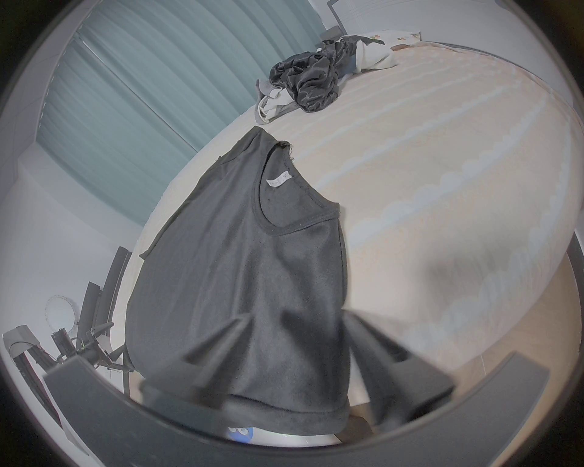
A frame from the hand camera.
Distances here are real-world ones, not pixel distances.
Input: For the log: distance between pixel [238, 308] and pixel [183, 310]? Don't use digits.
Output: One hundred fourteen millimetres.
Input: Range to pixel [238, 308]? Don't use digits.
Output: One hundred twenty-nine millimetres.
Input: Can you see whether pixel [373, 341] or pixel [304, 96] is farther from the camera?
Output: Pixel [304, 96].
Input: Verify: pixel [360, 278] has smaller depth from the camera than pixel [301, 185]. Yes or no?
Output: Yes.
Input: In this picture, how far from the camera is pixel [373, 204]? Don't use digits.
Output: One hundred sixteen millimetres.
